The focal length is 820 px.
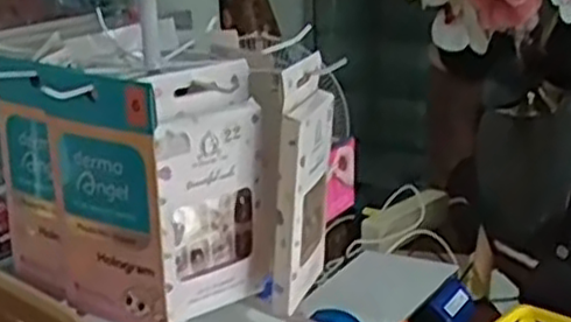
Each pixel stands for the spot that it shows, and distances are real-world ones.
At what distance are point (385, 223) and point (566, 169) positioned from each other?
0.928 ft

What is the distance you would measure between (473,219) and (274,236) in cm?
95.0

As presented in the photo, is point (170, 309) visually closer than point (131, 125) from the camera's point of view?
No

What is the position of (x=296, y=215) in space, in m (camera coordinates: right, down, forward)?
(0.006, 0.030, 0.459)

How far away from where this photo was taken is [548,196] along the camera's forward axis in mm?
1194

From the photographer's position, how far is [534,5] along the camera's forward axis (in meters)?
1.094

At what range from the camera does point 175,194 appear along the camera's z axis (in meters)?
0.442

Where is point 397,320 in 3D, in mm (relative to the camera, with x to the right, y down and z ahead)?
(137, 194, 999)

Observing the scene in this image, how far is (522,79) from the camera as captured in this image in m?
1.174

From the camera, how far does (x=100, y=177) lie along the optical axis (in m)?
0.436

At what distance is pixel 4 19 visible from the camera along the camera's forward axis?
2.337 meters

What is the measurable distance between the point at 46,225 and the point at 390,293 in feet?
2.038

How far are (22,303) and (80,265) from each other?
50 mm

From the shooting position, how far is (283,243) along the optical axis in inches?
18.25

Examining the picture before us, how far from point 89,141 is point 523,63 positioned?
860 mm

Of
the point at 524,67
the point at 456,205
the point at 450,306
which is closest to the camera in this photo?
the point at 450,306

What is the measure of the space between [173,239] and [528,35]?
0.829 m

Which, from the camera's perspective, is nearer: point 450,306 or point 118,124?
point 118,124

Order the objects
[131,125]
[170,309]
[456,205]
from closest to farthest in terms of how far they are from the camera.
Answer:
[131,125] → [170,309] → [456,205]

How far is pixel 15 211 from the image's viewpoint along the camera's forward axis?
0.513 m

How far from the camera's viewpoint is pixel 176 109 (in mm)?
438

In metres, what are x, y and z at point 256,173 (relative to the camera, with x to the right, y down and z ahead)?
(-0.016, 0.007, 0.470)
